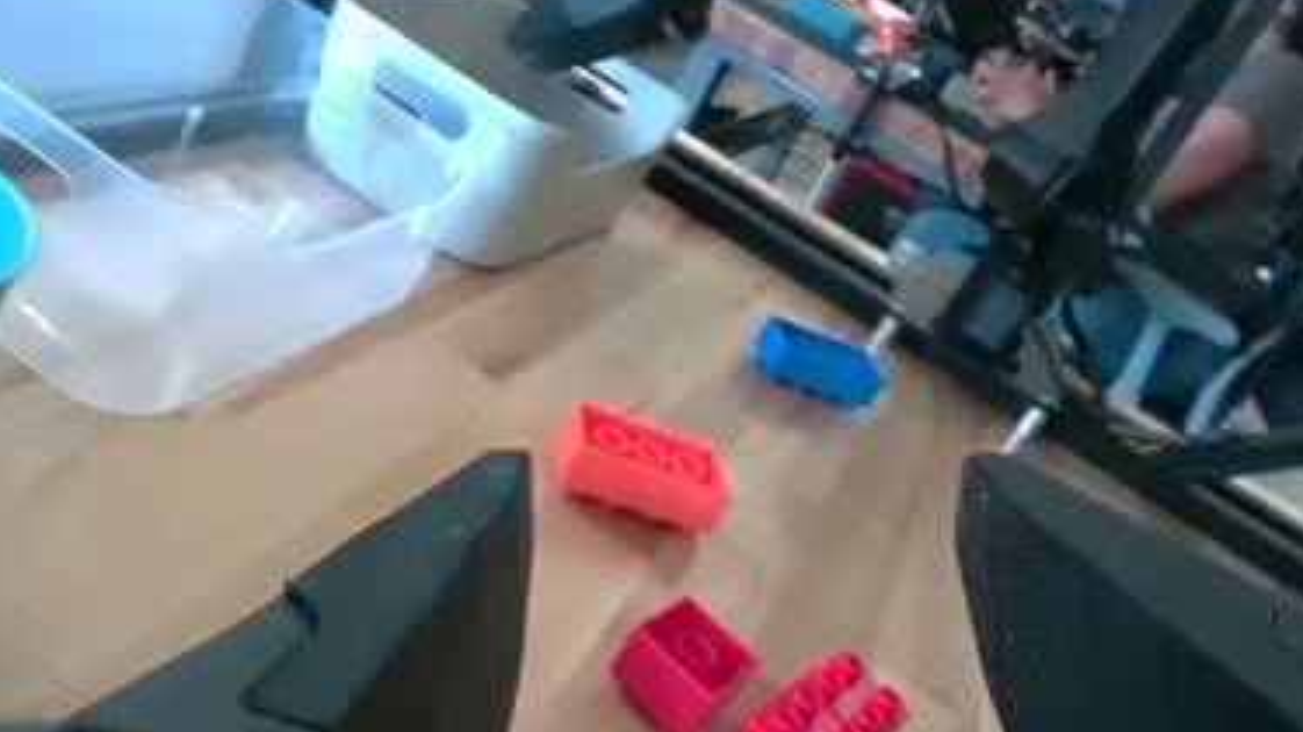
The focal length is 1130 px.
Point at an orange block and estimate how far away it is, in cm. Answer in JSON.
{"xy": [642, 465], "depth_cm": 41.4}
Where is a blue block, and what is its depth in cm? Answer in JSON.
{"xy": [820, 367], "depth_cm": 59.5}
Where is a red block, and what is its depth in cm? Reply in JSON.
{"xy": [681, 667], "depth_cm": 32.7}
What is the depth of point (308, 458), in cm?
36.1
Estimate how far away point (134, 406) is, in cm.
33.8
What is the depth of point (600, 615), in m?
0.36
